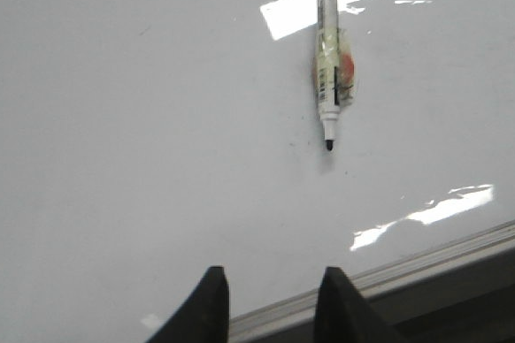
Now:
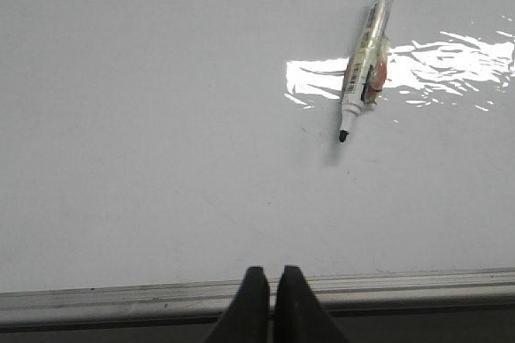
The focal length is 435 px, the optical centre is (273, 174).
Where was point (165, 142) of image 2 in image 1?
[171, 198]
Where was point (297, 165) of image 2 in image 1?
[297, 181]
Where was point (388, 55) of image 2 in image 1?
[350, 43]
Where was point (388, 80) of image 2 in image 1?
[357, 65]
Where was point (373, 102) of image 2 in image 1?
[349, 97]
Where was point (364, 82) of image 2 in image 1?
[333, 86]
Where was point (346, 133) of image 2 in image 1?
[332, 141]
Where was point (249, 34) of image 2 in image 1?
[212, 67]
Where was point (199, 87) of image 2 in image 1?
[183, 136]
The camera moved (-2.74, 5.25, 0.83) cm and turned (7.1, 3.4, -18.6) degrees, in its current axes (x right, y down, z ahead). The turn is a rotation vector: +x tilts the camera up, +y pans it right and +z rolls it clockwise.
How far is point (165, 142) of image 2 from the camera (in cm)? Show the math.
Match in image 1: (171, 198)
Lens distortion: small
Without the rotation = (171, 198) rotated by (-7.1, -3.4, 18.6) degrees = (131, 213)
Disparity in y = 213 - 142 = 71 px
Pixels from centre = 213 - 174 = 39 px
Depth = (focal length * move down - pixels from centre * move ahead) / disparity = (435 * 5.25 - 39 * 0.83) / 71 = (2283.75 - 32.37) / 71 = 2251.38 / 71 = 31.7 cm
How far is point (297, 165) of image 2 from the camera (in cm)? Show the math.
Match in image 1: (297, 181)
Lens distortion: small
Without the rotation = (297, 181) rotated by (-7.1, -3.4, 18.6) degrees = (259, 238)
Disparity in y = 238 - 165 = 73 px
Pixels from centre = 238 - 174 = 64 px
Depth = (focal length * move down - pixels from centre * move ahead) / disparity = (435 * 5.25 - 64 * 0.83) / 73 = (2283.75 - 53.12) / 73 = 2230.63 / 73 = 30.6 cm
